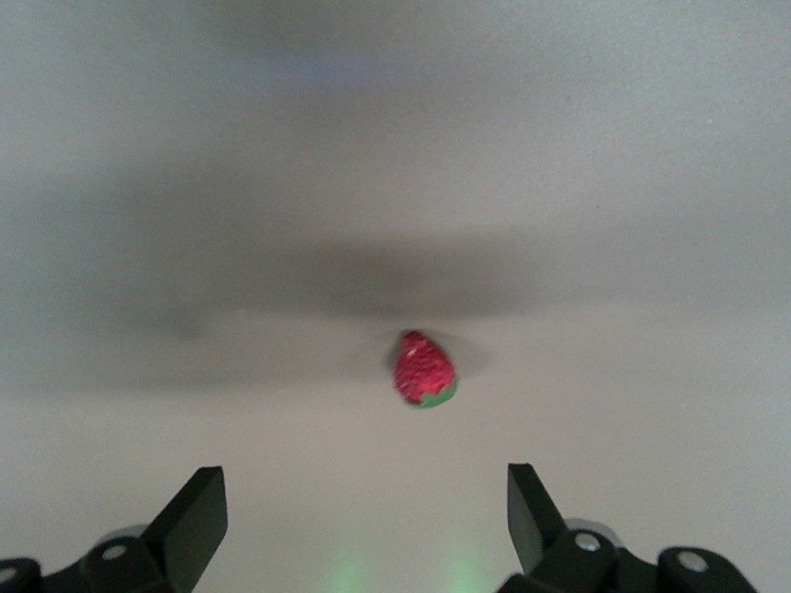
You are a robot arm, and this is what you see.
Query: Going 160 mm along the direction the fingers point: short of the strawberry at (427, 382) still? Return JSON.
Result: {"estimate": false}
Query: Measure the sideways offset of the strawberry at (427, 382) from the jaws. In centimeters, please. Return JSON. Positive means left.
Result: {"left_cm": -2.5}
